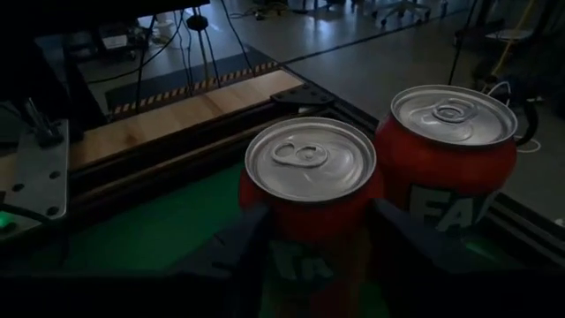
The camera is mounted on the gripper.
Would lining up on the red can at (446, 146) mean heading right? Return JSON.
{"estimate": true}

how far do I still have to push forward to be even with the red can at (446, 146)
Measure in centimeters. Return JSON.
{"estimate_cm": 1.9}

